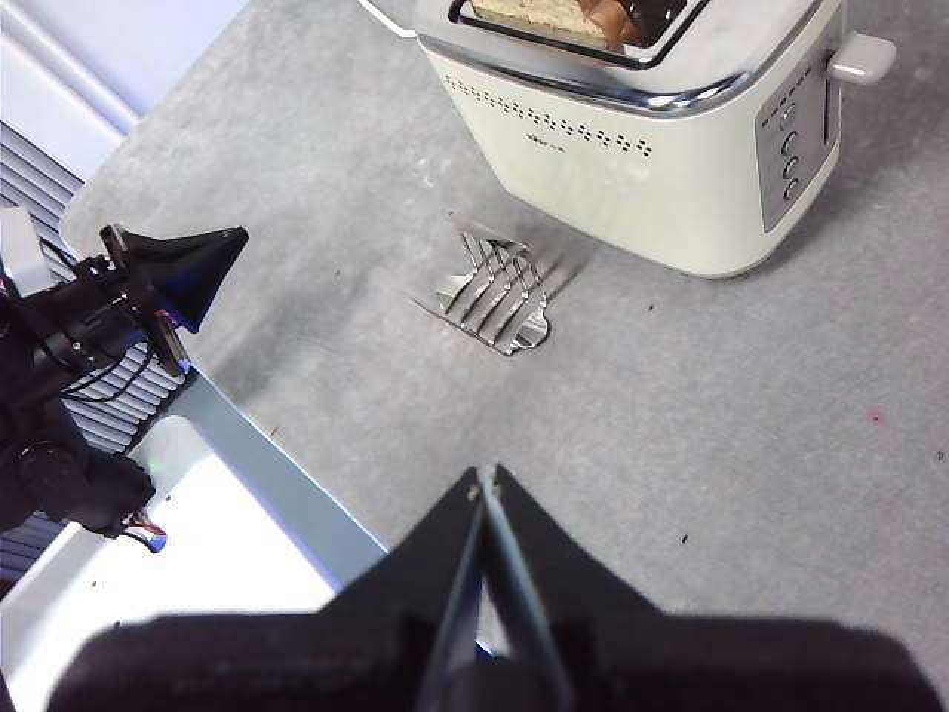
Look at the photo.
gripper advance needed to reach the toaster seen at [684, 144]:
10.1 in
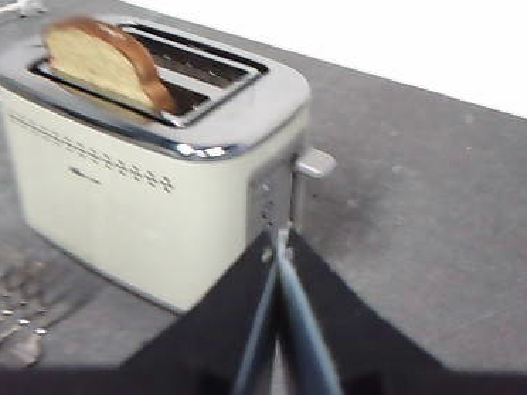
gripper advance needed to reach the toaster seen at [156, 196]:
11.8 in
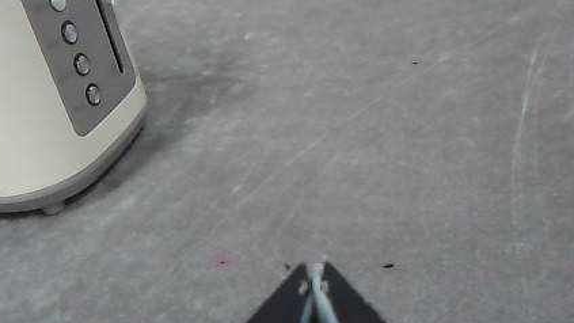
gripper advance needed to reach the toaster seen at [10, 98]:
9.0 in
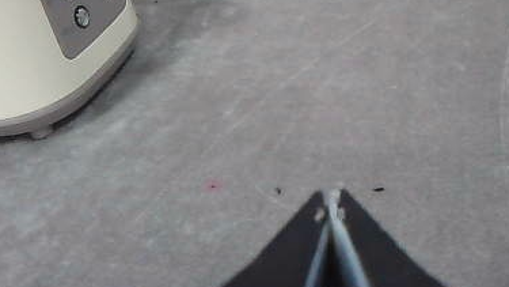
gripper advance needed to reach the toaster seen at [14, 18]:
9.0 in
